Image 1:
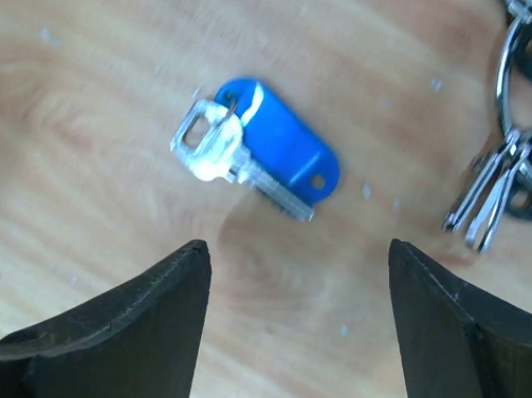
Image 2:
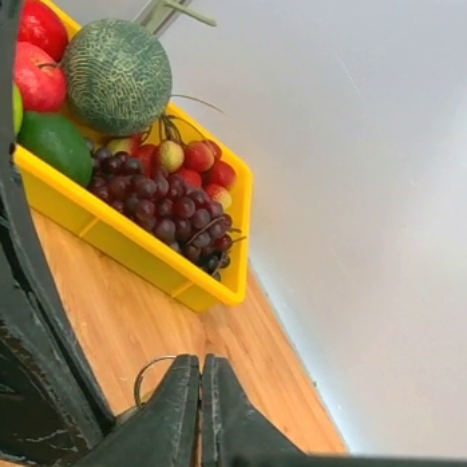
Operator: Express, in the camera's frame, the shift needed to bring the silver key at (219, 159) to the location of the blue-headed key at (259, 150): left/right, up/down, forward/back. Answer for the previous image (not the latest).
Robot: 14mm to the right / 2mm up / 4mm back
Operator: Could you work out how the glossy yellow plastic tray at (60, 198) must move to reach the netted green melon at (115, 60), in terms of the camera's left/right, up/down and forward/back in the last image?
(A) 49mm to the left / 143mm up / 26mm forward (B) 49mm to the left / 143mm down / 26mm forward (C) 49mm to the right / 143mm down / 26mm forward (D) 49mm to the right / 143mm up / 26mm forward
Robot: D
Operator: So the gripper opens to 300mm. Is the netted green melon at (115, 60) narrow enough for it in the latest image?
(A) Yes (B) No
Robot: A
